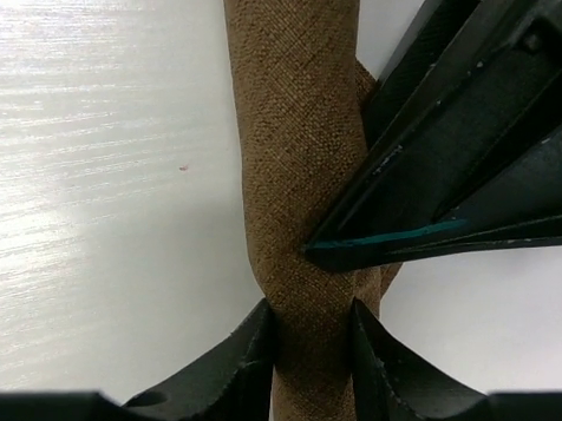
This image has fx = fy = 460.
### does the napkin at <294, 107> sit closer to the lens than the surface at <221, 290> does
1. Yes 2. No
1. Yes

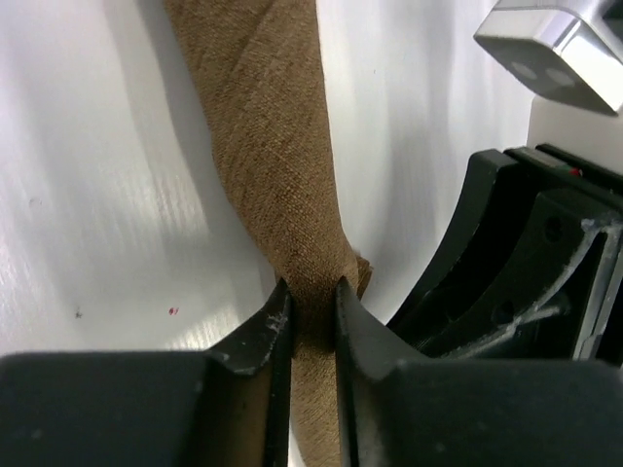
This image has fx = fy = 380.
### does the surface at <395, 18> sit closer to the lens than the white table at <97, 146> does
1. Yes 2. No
2. No

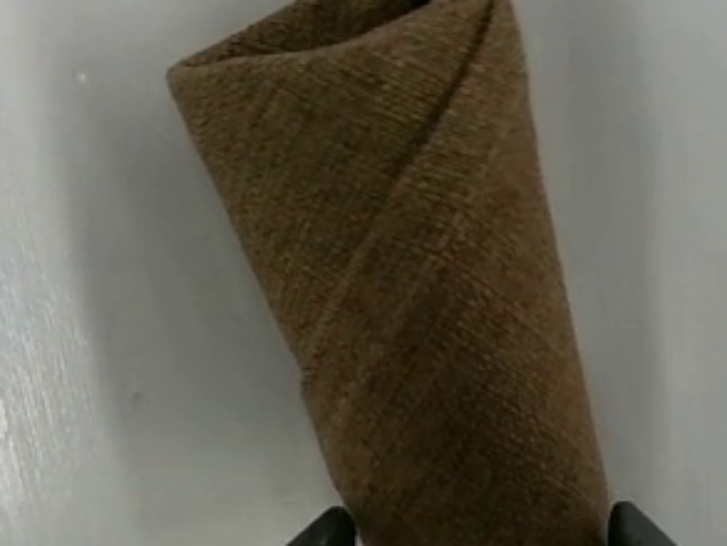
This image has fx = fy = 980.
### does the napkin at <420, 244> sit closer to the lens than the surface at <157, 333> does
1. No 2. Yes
2. Yes

